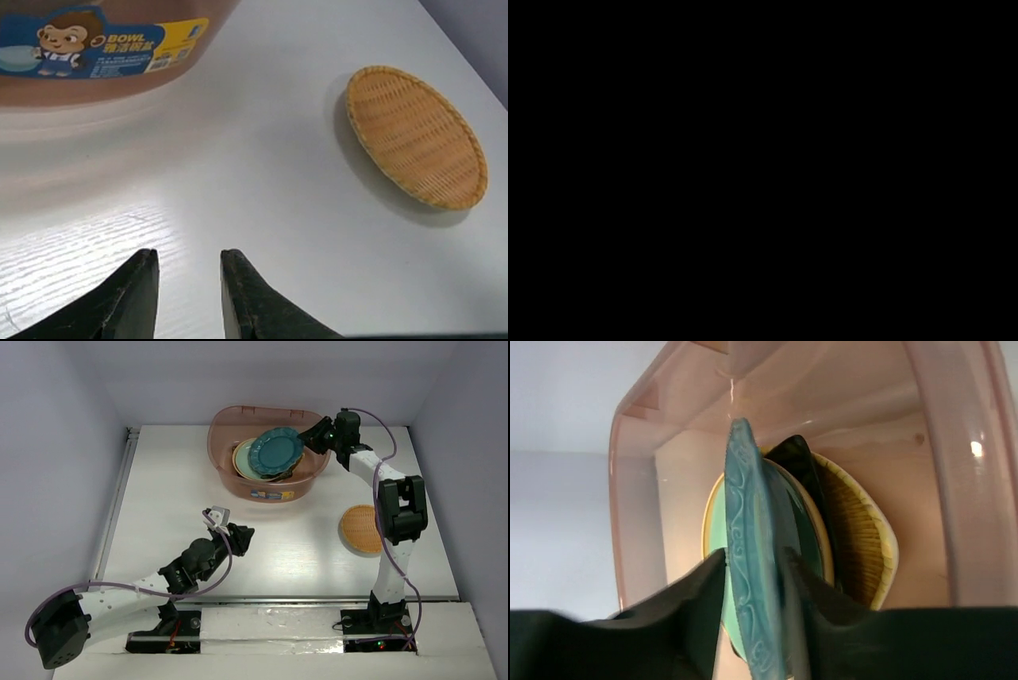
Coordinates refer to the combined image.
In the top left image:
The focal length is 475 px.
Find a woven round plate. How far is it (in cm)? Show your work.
Pixel: (416, 136)
Opposite edges: (353, 75), (479, 201)
Span in the image = sqrt((479 - 353)**2 + (201 - 75)**2) = 178 px
Actual span ~ 17.8 cm
Distance = focal length * actual span / span in the image = 475 * 17.8 / 178 = 47.5 cm
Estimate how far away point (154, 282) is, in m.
0.14
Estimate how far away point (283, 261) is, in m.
0.36
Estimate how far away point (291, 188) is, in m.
0.40
